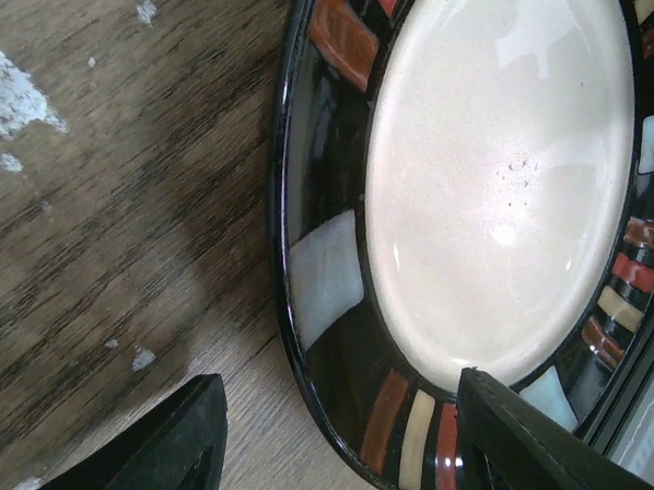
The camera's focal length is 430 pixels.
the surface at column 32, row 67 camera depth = 77 mm
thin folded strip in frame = no
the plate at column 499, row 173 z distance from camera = 144 mm
